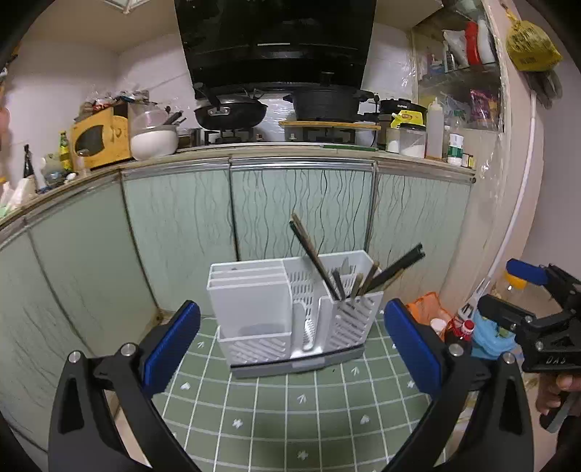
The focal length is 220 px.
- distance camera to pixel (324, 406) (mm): 277
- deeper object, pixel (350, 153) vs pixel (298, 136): pixel (298, 136)
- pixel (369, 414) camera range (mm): 253
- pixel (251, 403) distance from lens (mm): 278
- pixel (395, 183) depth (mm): 638
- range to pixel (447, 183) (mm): 631
